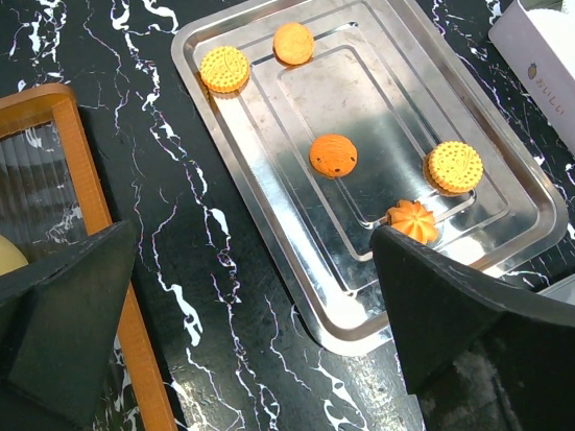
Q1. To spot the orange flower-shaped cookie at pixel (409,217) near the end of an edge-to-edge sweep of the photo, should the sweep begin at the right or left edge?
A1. left

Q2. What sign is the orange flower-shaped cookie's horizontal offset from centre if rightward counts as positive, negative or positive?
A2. positive

